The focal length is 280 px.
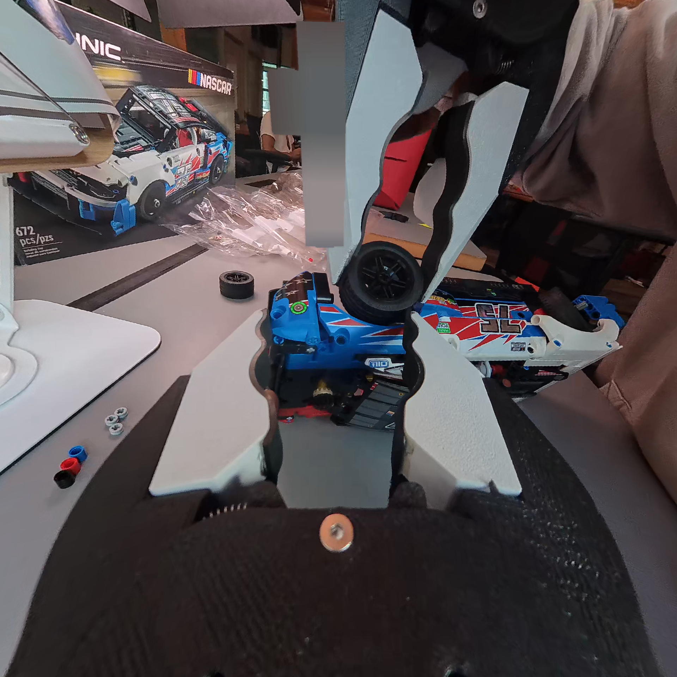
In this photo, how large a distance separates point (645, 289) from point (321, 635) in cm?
514.5

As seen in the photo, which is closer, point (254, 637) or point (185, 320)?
point (254, 637)

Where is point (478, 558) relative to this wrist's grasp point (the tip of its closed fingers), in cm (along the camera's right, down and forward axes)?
(2.3, 5.1, -10.5)

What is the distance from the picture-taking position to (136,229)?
45.5 cm

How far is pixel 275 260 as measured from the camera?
1.657 ft

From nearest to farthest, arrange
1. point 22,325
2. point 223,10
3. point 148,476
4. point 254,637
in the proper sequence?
1. point 254,637
2. point 148,476
3. point 22,325
4. point 223,10

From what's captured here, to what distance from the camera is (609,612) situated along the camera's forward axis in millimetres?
45

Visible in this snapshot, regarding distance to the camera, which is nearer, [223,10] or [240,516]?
[240,516]

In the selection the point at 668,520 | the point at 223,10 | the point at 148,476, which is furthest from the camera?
the point at 223,10

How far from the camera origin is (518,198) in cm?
219.8

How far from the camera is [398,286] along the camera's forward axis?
0.15 meters

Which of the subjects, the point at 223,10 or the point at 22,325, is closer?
the point at 22,325

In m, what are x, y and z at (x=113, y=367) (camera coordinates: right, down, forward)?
(-0.189, 0.025, 0.239)

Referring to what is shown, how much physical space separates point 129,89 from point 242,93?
4783 mm

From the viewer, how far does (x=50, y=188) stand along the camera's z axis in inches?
13.50

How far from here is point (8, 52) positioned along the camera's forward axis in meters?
0.16

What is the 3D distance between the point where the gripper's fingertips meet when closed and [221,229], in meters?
0.45

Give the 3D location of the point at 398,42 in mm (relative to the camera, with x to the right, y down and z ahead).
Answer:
(23, -111, 106)

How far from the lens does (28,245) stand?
13.62 inches

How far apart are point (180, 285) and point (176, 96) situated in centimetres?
30.4

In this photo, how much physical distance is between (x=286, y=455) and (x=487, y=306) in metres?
0.17

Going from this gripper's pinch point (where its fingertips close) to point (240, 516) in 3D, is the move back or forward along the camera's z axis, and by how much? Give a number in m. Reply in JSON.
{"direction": "back", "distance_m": 0.101}

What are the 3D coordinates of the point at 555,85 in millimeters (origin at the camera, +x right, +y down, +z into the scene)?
(96, -111, 125)

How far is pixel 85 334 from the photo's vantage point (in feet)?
0.87

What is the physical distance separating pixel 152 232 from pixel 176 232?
0.05 m

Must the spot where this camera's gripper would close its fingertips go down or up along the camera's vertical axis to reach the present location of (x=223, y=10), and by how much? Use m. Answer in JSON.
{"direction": "up", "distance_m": 0.477}

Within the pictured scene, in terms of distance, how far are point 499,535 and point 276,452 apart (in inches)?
2.19
